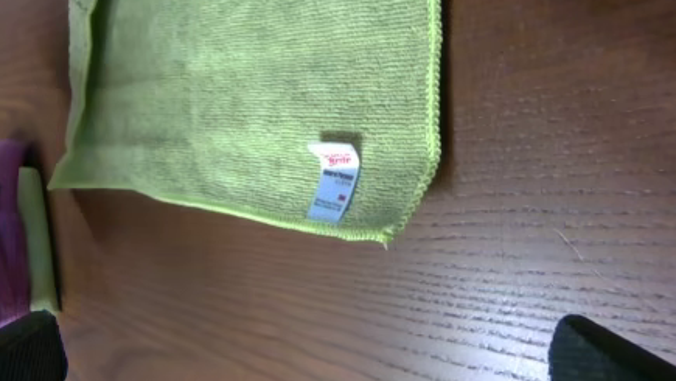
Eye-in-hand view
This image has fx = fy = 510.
the surface at column 289, row 234 distance from lens: 246 millimetres
the surface at column 47, row 42 distance from lens: 378 millimetres
the surface at column 420, row 272 distance from lens: 205 millimetres
the surface at column 376, row 67 distance from lens: 201 millimetres
the surface at column 392, row 185 distance from lens: 203 millimetres
the surface at column 379, row 178 distance from lens: 206 millimetres
line length the surface at column 379, row 178 to the surface at column 376, row 67: 44 millimetres
camera depth of the surface at column 417, row 324: 209 millimetres
